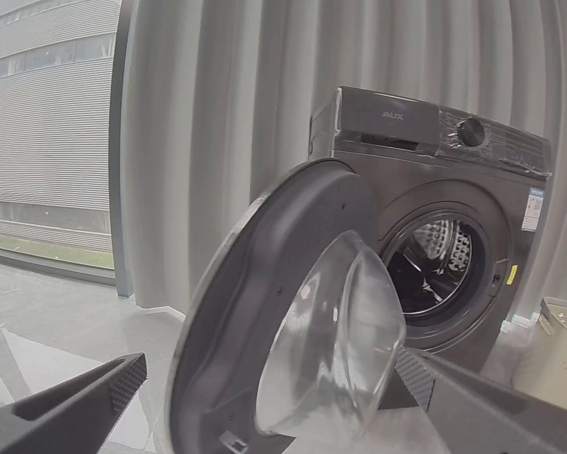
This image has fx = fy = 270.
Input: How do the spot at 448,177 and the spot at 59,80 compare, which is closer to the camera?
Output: spot at 448,177
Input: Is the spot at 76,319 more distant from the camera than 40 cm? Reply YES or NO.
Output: YES.
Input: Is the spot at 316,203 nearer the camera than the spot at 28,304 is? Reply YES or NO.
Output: YES.
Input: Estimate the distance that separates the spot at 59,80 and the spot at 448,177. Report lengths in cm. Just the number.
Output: 162.0
